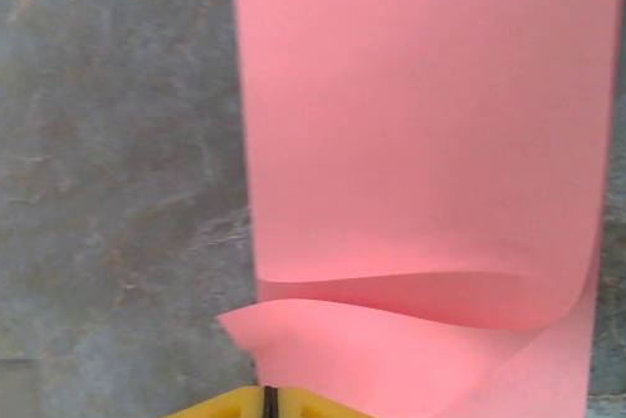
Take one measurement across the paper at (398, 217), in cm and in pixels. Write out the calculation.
Physical size ≈ 9.7 cm
Edges: (253, 210), (597, 228)
Size in pixels = √((597 − 253)² + (228 − 210)²) = 344 px
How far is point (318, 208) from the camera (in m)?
0.146
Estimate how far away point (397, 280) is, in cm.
13.1
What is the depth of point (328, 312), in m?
0.147
